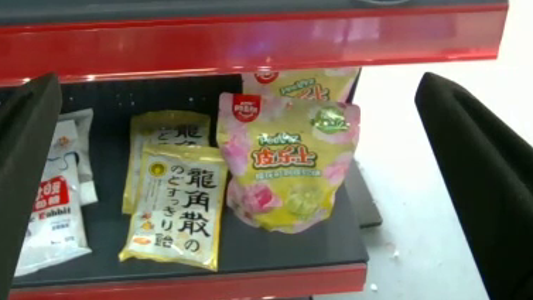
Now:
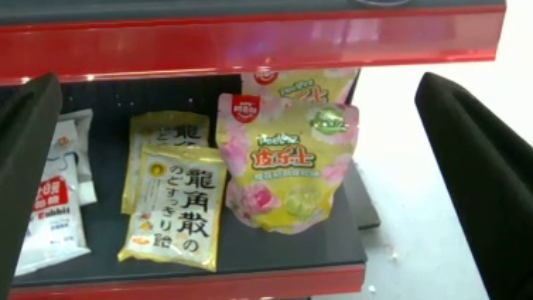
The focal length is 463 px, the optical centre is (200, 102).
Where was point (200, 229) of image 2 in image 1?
[201, 229]
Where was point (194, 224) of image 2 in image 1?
[195, 223]
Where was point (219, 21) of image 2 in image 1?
[219, 21]
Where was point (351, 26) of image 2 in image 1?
[352, 25]
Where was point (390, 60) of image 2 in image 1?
[392, 59]
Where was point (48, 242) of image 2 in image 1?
[49, 242]
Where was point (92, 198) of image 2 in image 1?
[93, 198]
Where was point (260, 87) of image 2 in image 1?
[261, 86]
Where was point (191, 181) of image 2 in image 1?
[192, 181]
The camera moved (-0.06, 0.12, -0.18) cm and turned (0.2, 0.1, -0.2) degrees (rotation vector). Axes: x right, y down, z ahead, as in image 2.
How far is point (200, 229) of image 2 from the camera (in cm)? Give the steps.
In image 1: (201, 229)
Lens distortion: small
Without the rotation = (201, 229) rotated by (-0.2, -0.1, 0.2) degrees = (200, 231)
Parallax in y = 231 - 229 = 2 px, too small to triangulate
Depth by eye ~ 66.3 cm
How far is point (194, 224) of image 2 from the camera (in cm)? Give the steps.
In image 1: (195, 223)
Lens distortion: small
Without the rotation = (195, 223) rotated by (-0.2, -0.1, 0.2) degrees = (194, 225)
Parallax in y = 225 - 224 = 1 px, too small to triangulate
Depth by eye ~ 66.9 cm
